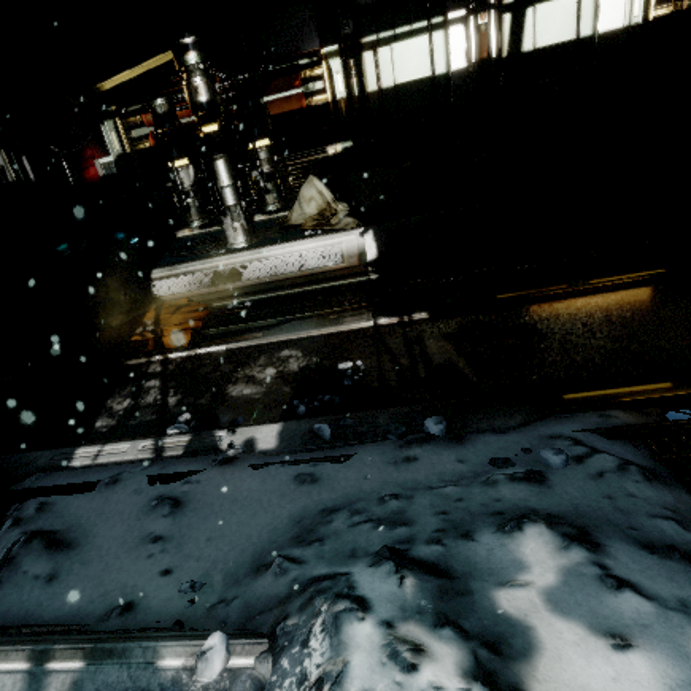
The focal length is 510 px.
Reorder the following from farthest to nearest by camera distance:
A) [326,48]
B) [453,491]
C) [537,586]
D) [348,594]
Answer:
[326,48] > [453,491] > [537,586] > [348,594]

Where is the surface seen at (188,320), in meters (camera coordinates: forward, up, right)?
(5.62, 0.28, -1.81)

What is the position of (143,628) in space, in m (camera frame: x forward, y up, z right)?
(2.03, -1.23, -0.88)

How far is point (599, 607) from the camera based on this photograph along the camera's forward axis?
4.97 feet

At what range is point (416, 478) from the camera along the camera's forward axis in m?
2.73

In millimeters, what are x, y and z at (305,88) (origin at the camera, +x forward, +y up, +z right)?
(7599, 3695, -631)

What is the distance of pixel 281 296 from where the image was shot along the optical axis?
609 cm

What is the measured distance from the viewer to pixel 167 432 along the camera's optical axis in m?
3.65

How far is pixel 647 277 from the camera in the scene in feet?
15.3

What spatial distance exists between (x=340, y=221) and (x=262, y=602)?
18.4ft

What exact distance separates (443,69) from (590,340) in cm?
504

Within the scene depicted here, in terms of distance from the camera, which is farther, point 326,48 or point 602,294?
point 326,48

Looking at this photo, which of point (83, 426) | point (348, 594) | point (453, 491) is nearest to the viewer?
point (348, 594)

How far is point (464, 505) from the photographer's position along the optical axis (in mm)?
2315

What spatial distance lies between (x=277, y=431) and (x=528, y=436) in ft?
5.14

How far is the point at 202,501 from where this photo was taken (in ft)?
9.49

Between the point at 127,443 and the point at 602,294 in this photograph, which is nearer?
the point at 127,443

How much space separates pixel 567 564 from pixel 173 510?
6.70ft

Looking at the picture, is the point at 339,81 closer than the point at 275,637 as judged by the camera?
No

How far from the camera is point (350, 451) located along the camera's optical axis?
3149 mm

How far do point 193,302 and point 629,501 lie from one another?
5157 mm

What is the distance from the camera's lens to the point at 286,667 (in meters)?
1.47

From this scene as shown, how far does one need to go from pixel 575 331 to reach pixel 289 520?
8.93 feet
